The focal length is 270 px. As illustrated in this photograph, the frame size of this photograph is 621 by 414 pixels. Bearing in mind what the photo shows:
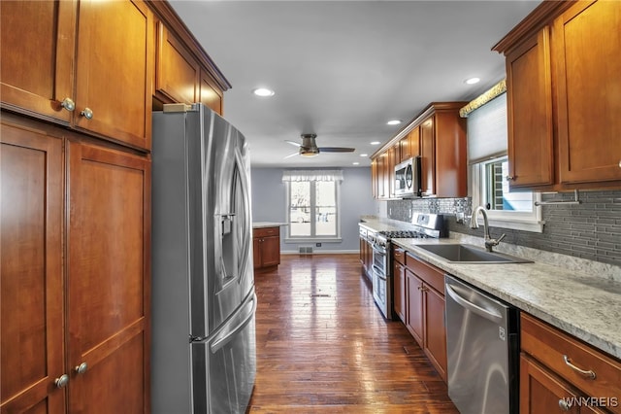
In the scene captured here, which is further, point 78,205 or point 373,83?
point 373,83

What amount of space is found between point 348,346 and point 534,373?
5.53 ft

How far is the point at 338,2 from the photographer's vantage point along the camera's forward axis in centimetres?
144

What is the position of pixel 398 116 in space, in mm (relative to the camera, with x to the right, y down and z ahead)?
(1070, -1105, 3326)

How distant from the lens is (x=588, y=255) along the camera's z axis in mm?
1542

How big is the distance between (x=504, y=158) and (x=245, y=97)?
2.44 metres

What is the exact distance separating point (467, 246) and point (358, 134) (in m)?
2.36

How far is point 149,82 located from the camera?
1.25 metres

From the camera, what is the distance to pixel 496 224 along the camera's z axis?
2340 millimetres

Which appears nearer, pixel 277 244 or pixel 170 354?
pixel 170 354

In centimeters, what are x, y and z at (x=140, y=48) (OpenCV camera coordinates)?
(-74, -69, 119)

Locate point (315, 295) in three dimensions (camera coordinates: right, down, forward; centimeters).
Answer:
(8, 132, 406)

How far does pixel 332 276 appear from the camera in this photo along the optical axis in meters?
5.16

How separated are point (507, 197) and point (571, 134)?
1.20m

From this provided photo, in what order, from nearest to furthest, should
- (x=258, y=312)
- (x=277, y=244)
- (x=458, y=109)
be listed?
1. (x=458, y=109)
2. (x=258, y=312)
3. (x=277, y=244)

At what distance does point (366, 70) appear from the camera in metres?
2.16

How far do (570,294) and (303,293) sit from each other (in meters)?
3.35

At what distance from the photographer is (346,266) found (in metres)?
5.95

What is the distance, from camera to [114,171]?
40.4 inches

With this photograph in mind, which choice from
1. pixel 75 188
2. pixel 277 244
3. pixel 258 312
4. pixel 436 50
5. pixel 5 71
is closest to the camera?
pixel 5 71

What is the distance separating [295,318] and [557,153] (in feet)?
9.36

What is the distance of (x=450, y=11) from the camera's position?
59.1 inches

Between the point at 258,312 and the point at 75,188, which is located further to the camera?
the point at 258,312
